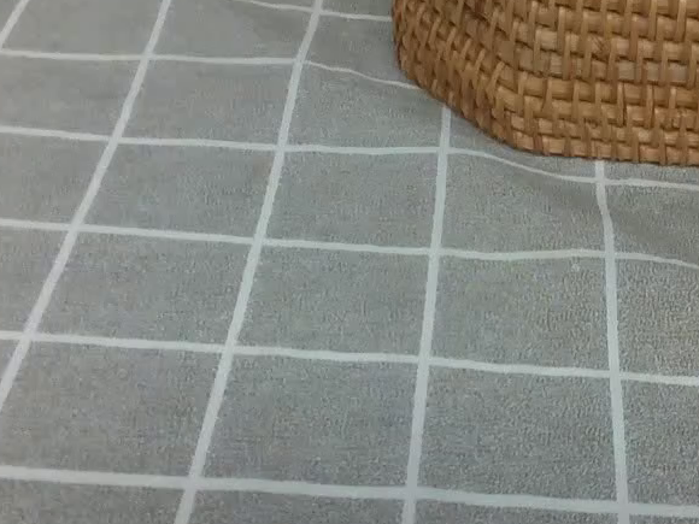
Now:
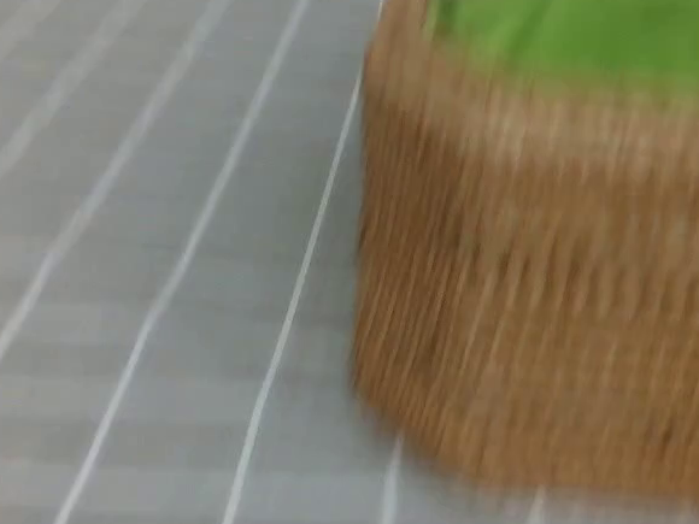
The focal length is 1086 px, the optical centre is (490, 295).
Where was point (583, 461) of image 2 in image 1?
[644, 137]
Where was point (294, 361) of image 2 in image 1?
[334, 33]
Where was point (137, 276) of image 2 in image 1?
out of view
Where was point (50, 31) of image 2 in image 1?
out of view
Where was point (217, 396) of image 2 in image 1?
[254, 66]
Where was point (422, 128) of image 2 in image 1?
out of view
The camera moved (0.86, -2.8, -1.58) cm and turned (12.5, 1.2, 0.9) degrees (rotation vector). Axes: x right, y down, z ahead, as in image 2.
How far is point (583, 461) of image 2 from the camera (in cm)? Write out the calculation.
Match in image 1: (644, 137)
Lens distortion: small
With the camera's turn undone = (644, 137) rotated by (-12.5, -1.2, -0.9) degrees = (619, 373)
Disparity in y = 373 - 461 = -88 px
Pixels from centre = 373 - 295 = 78 px
Depth = (focal length · move down - pixels from centre · move ahead) / disparity = (1086 · (-2.8) - 78 · (-1.58)) / (-88) = (-3040.8 - (-123.24)) / (-88) = -2917.56 / (-88) = 33.2 cm
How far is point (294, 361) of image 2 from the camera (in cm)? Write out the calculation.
Match in image 1: (334, 33)
Lens distortion: small
With the camera's turn undone = (334, 33) rotated by (-12.5, -1.2, -0.9) degrees = (313, 277)
Disparity in y = 277 - 361 = -84 px
Pixels from centre = 277 - 295 = -18 px
Depth = (focal length · move down - pixels from centre · move ahead) / disparity = (1086 · (-2.8) - (-18) · (-1.58)) / (-84) = (-3040.8 - 28.44) / (-84) = -3069.24 / (-84) = 36.5 cm
